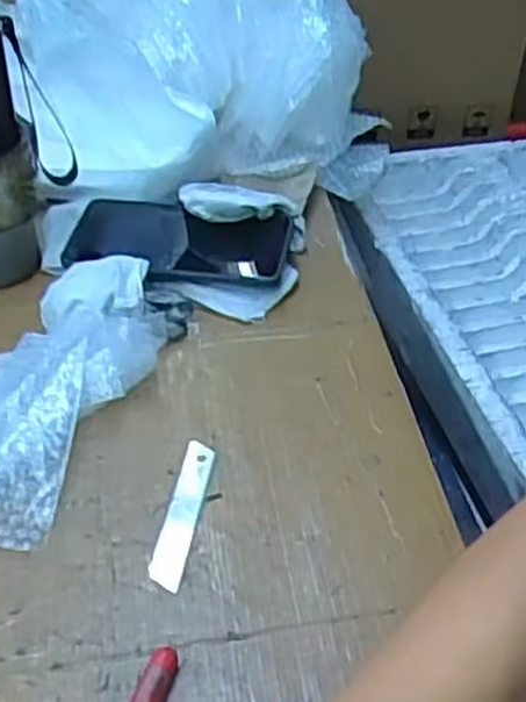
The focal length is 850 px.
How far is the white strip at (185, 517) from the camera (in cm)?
48.7
